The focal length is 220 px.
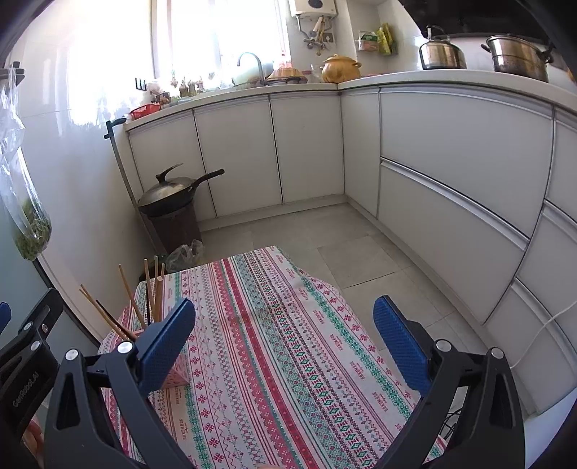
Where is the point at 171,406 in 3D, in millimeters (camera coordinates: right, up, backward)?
(-201, -296, -270)

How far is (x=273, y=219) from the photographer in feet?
4.500

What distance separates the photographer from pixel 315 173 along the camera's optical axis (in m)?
1.282

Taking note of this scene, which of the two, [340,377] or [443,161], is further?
[443,161]

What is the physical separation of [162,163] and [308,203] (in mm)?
909

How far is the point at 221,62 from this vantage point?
128.6 cm

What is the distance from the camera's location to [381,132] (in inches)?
32.66

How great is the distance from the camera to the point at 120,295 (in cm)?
70.9

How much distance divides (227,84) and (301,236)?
1296 mm

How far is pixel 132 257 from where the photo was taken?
34.69 inches

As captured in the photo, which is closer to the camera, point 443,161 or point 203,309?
point 203,309

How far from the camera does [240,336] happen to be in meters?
0.405

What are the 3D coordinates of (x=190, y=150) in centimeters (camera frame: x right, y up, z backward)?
(-50.6, 46.9, -105.1)

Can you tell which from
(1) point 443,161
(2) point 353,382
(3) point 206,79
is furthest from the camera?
(3) point 206,79

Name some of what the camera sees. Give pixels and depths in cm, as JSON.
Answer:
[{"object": "sink tap", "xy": [261, 71], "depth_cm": 121.5}]

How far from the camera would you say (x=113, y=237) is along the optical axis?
2.430 ft

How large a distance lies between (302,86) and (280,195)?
65.4 centimetres

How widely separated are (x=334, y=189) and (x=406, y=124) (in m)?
0.732
